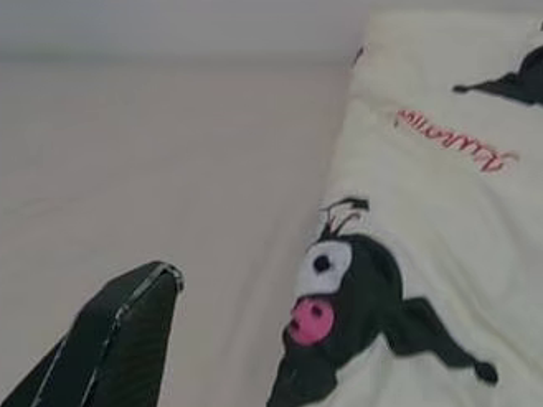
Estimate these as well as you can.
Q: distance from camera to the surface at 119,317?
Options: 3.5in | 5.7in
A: 3.5in
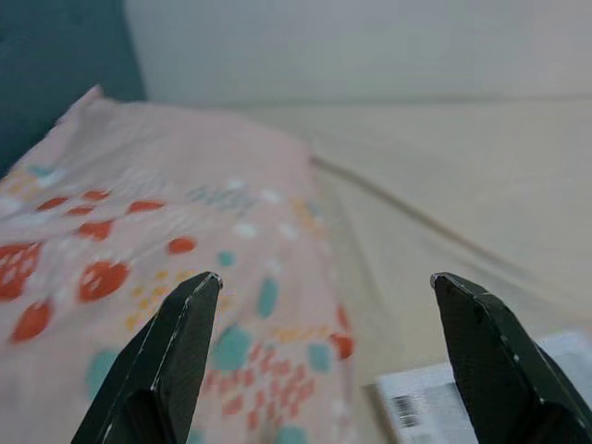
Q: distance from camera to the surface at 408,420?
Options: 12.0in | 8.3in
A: 12.0in
